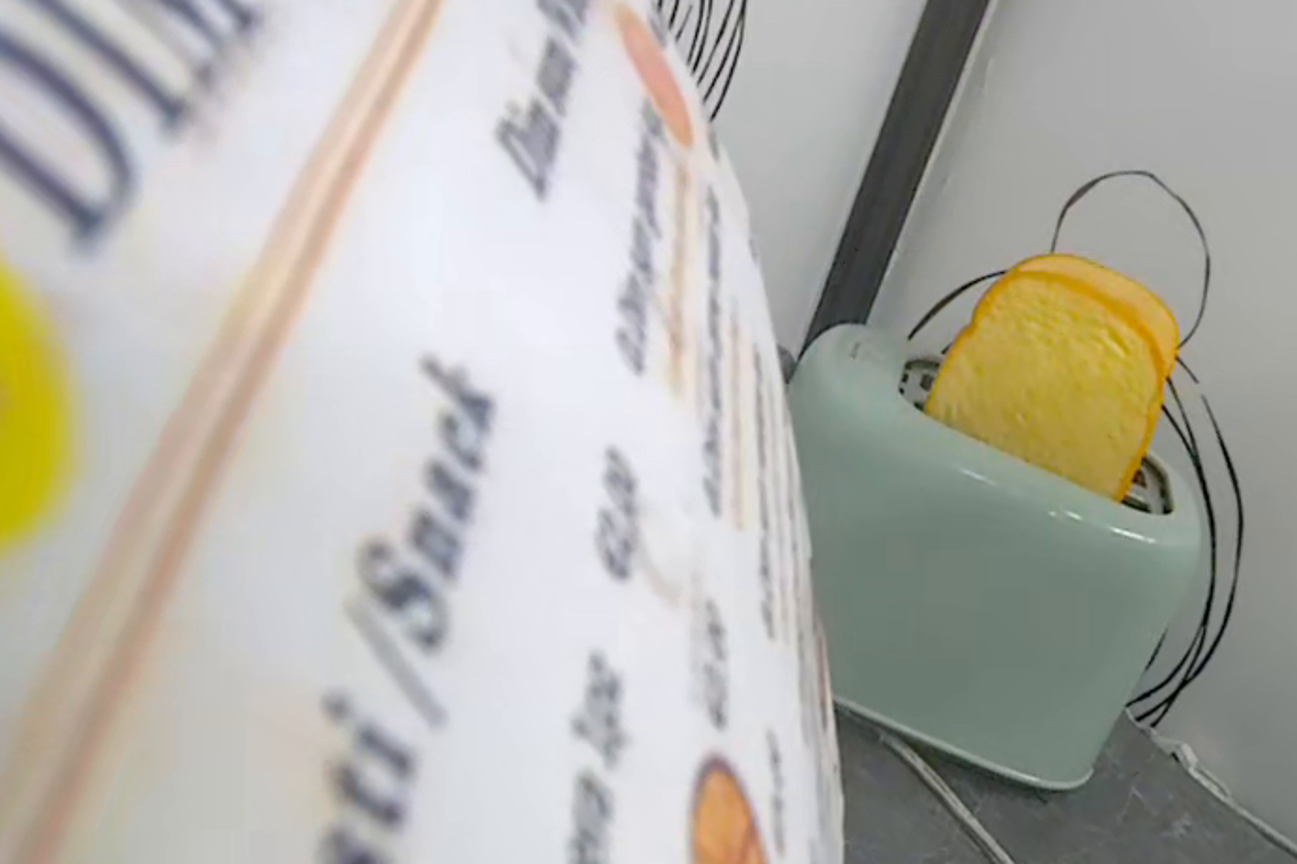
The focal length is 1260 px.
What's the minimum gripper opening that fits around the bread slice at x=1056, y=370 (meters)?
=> Looks like 0.10 meters.
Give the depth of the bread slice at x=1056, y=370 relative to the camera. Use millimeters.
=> Depth: 615 millimeters.
